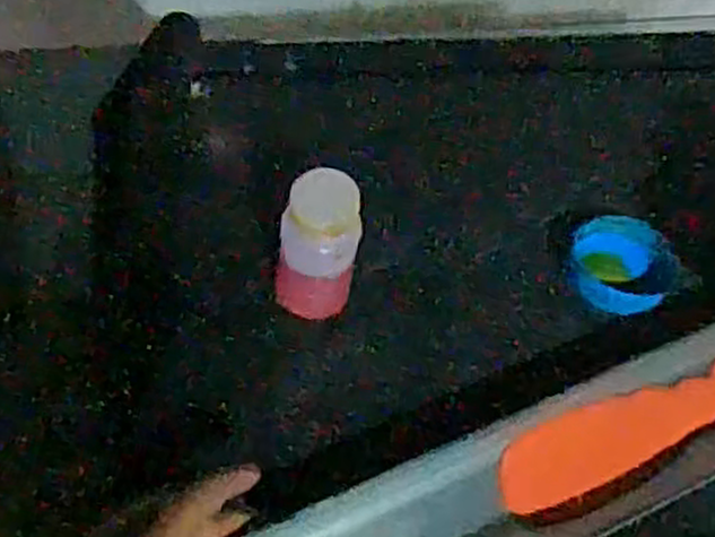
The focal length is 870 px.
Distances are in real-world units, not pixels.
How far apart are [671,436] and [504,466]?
0.305 feet

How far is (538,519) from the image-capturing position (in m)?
0.466

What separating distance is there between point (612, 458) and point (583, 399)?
0.111 ft

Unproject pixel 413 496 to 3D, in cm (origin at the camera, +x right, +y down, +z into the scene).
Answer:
(2.8, 11.5, 45.7)

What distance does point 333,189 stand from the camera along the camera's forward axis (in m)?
0.459

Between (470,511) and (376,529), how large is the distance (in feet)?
0.164

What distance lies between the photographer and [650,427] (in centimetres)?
48.8

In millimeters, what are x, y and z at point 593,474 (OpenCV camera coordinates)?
(121, 105, 473)

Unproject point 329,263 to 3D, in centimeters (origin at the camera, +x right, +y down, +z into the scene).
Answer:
(-1.5, -0.3, 46.4)

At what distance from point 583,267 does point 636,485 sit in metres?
0.128

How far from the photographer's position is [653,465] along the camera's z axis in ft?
1.586

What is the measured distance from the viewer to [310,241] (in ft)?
1.504

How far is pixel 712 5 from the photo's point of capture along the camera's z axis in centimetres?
198.5

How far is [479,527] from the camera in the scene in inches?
18.22

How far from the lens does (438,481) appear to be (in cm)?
46.2

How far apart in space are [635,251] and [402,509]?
0.225 metres

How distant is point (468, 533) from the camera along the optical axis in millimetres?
461
